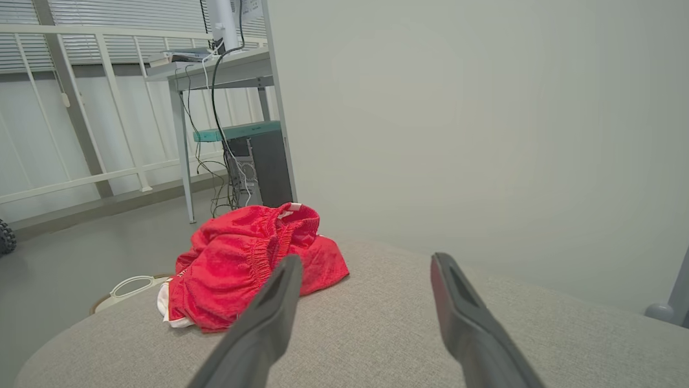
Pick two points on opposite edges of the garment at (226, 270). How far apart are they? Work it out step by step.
Actual size ≈ 22.2 cm
Edges: (156, 300), (318, 233)
Size in the image = √((318 - 156)² + (300 - 233)²) = 175 px
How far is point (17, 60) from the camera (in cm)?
177.7
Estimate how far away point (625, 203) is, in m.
0.509
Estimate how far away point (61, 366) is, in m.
0.339
